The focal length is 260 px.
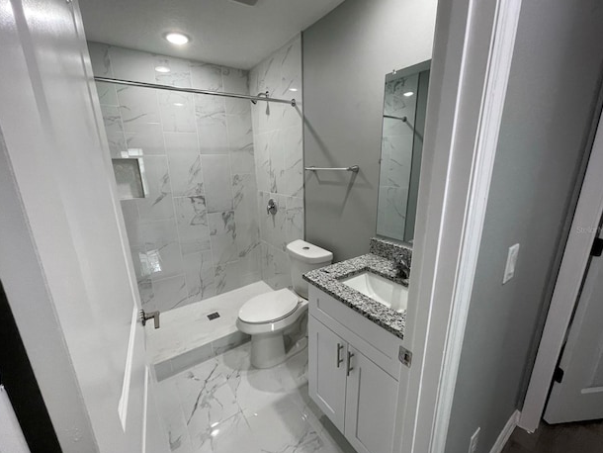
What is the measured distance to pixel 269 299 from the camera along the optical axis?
1950 mm

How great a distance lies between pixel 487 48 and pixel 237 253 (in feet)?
8.57

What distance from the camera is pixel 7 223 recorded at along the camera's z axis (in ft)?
0.85

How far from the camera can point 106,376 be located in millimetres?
431

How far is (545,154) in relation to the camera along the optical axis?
0.82 meters

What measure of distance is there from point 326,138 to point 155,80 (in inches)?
60.0

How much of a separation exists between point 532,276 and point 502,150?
0.73 meters

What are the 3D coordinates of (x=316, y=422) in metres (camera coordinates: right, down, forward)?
(0.09, 1.15, 1.51)

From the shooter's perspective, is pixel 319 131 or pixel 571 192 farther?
pixel 319 131

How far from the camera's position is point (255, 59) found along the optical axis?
7.31ft

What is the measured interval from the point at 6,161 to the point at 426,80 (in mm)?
1470

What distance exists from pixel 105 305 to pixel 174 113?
218 cm

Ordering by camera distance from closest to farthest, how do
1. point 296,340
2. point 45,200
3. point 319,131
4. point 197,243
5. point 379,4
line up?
point 45,200
point 379,4
point 319,131
point 296,340
point 197,243

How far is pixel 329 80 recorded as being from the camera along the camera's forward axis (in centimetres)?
166

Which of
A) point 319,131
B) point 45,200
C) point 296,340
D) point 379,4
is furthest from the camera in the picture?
point 296,340

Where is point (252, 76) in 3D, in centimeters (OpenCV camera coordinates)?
(-46, -140, 244)

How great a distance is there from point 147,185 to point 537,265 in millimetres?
2598

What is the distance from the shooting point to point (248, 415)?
1552 millimetres

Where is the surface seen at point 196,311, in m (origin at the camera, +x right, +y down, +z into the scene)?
(-1.03, 0.83, 2.50)

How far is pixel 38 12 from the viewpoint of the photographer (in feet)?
1.23

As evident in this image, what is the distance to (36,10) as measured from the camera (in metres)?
0.37

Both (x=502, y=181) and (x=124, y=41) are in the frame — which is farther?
(x=124, y=41)

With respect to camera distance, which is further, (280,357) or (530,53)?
(280,357)
